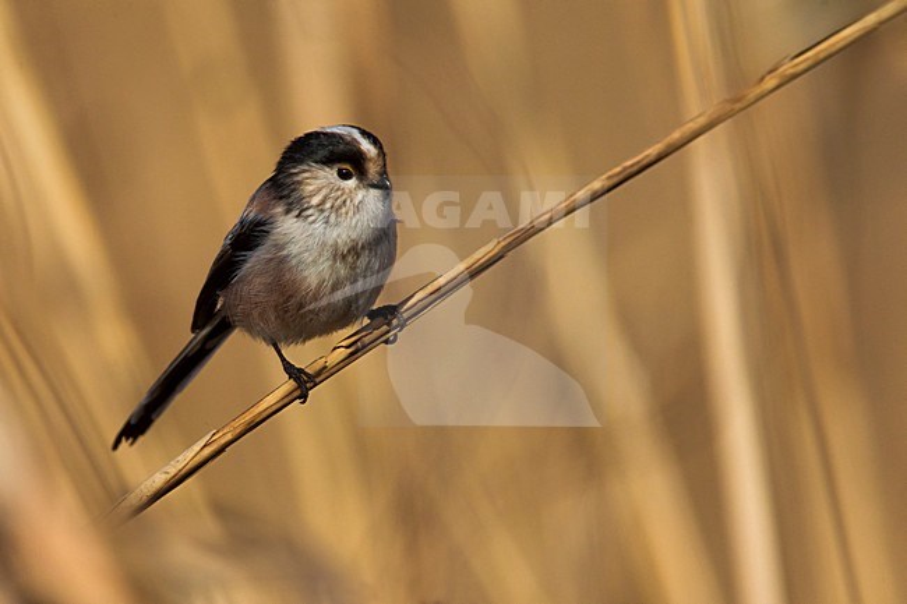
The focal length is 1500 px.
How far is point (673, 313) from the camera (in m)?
0.420
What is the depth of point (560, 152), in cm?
41.2
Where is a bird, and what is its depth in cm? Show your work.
Position in the image: (292, 261)
Endpoints: (116, 448), (384, 152)
Apparent size = sqrt((384 - 116)^2 + (448 - 152)^2) = 399 px
True size ≈ 11.5 cm
Distance = focal length * true size / apparent size = 1500 * 11.5 / 399 = 43.2 cm
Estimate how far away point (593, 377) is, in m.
0.419
